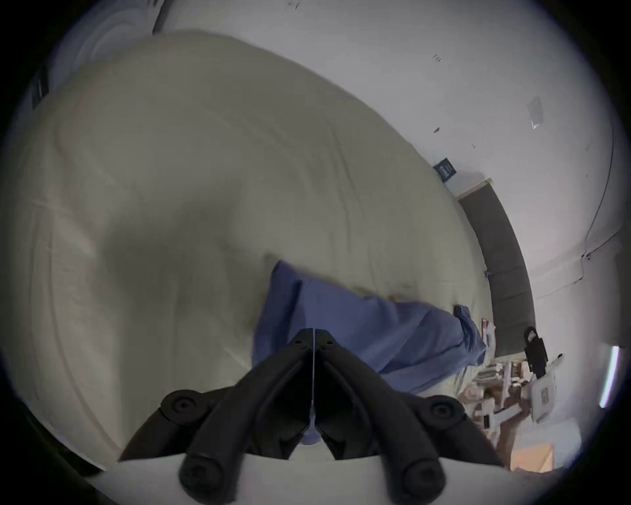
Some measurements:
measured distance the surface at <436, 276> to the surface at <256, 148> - 40.9 centimeters
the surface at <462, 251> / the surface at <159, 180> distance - 88.0 centimeters
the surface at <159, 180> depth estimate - 11.6 centimeters
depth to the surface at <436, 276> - 35.1 centimeters
